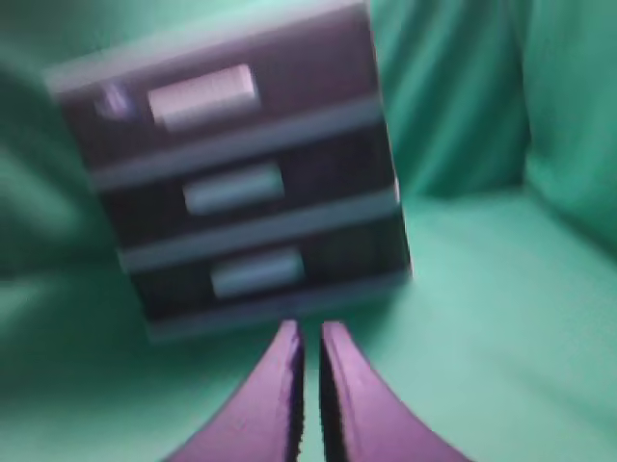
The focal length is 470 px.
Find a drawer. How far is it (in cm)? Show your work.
Position in the image: (203, 96)
Endpoints: (65, 119), (373, 58)
Size in the image = √((373 - 65)² + (119 - 58)²) = 314 px
Actual size ≈ 31.8 cm
Distance from the camera = focal length · actual size / size in the image = 470 · 31.8 / 314 = 47.6 cm
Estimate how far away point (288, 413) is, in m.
0.08
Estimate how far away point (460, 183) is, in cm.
70.2
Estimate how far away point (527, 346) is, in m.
0.39
